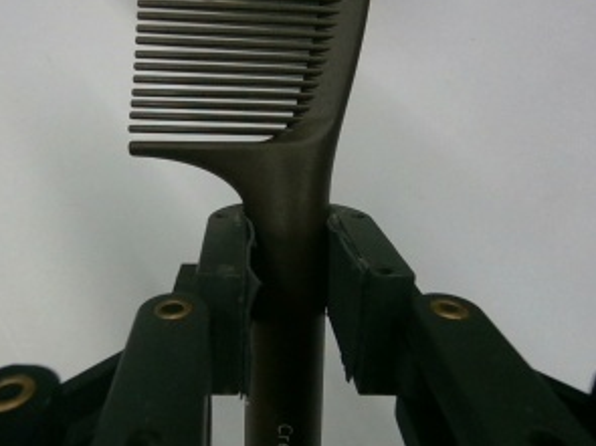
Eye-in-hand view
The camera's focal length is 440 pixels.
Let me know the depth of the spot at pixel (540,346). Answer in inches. 7.4 inches.
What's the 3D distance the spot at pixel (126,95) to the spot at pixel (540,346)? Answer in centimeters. 21.6 centimeters.
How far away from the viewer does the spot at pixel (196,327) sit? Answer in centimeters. 6.5 centimeters.
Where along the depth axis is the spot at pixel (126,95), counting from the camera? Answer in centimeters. 21.2 centimeters.
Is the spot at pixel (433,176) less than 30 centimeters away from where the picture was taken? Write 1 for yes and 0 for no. 1
